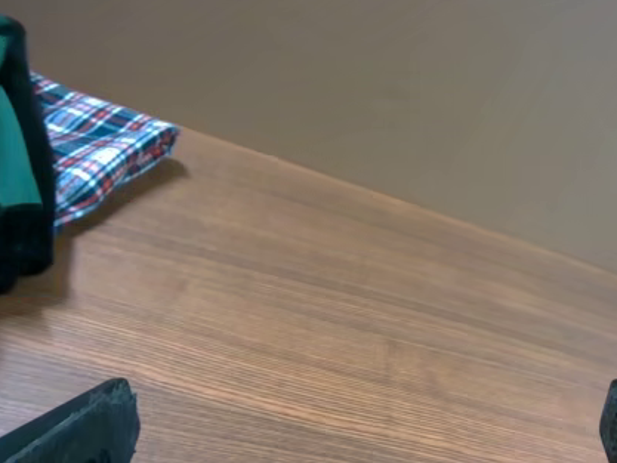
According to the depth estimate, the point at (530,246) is 635 millimetres from the camera.
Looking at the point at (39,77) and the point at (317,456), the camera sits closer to the point at (317,456).
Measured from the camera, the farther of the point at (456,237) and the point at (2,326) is the point at (456,237).
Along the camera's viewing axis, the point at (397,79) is 555 millimetres out.
